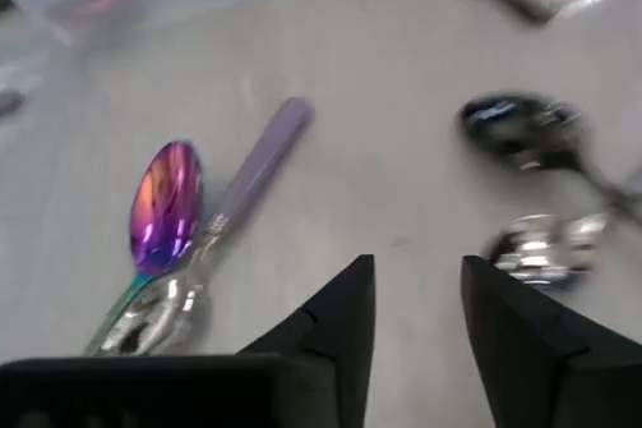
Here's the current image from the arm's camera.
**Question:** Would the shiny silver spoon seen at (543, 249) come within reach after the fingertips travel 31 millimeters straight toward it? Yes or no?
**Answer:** no

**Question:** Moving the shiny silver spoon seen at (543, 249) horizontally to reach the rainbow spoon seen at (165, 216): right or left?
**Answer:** left

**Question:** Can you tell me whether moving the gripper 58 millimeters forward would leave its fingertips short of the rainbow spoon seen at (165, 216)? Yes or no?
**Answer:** yes

